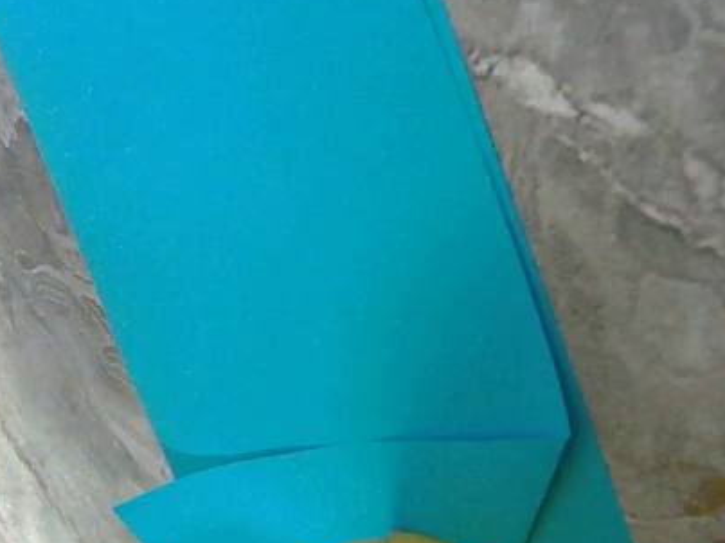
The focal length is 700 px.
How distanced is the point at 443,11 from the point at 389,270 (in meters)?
0.029

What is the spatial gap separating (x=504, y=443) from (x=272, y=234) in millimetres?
43

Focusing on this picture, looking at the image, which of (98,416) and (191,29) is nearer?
(191,29)

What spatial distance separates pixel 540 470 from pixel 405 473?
0.022 meters

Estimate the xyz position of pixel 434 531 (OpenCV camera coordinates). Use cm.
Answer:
(0.9, 3.2, 8.6)

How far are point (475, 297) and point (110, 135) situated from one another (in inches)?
3.27

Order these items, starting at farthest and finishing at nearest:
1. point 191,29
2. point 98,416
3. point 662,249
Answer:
point 98,416 → point 191,29 → point 662,249

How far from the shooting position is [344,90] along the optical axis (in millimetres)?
78

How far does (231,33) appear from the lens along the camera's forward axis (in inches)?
3.59

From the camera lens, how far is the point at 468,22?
0.063 metres

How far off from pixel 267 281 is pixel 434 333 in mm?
32

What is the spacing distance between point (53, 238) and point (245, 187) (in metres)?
0.092

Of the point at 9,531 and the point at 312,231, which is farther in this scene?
the point at 9,531

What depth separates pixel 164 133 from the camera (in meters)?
0.111

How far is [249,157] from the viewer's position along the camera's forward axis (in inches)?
3.76

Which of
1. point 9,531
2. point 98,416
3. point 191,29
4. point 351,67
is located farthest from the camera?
point 9,531

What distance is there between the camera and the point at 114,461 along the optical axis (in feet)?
0.593

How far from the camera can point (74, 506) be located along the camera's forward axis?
0.753 feet

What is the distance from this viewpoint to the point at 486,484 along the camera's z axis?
3.02 inches

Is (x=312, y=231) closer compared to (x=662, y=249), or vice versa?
(x=662, y=249)

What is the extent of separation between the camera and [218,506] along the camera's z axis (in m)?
0.129

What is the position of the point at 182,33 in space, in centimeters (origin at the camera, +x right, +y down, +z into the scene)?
(-2.5, -3.3, 10.0)

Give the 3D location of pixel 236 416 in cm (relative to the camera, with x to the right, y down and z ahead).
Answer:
(-2.1, 2.5, 11.9)
